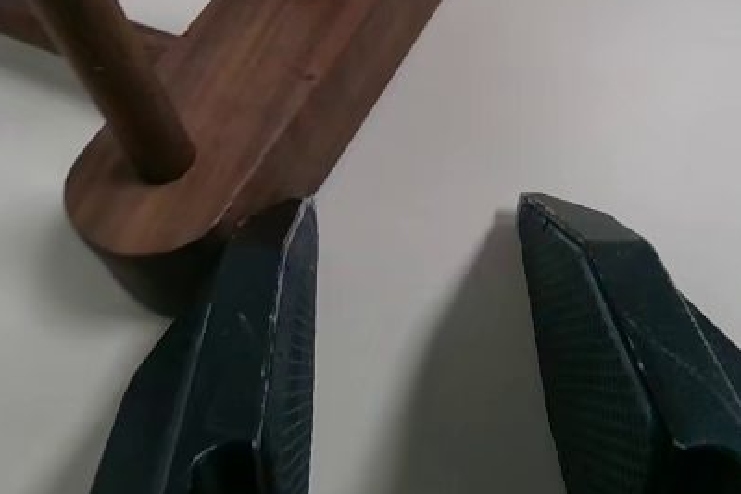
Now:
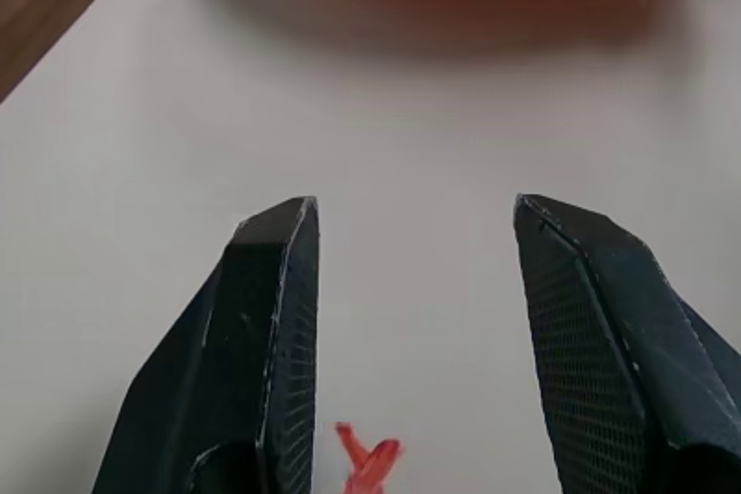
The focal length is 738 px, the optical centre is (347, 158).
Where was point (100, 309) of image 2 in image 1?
[637, 85]
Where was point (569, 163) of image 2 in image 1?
out of view
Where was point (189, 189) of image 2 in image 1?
out of view
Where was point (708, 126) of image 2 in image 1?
out of view
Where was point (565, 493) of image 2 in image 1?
on the gripper
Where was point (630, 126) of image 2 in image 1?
out of view
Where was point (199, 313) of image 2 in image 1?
on the gripper
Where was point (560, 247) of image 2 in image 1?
on the gripper
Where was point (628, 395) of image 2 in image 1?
on the gripper
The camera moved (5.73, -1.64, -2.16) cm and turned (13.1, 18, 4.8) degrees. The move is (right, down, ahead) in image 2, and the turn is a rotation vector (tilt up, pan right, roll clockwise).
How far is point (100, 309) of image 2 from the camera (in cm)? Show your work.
In image 1: (637, 85)
Lens distortion: small
Without the rotation = (637, 85) rotated by (-13.1, -18, -4.8) degrees = (391, 242)
Parallax in x = 391 − 100 = 291 px
Pixels from centre = 391 − 347 = 44 px
Depth = (focal length × move right − pixels from centre × move ahead) ÷ parallax = (738 × 5.73 − 44 × (-2.16)) ÷ 291 = (4228.74 − (-95.04)) ÷ 291 = 4323.78 ÷ 291 = 14.9 cm
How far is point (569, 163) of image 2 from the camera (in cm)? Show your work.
In image 1: out of view, so can't triangulate
Depth by eye ≈ 19.0 cm
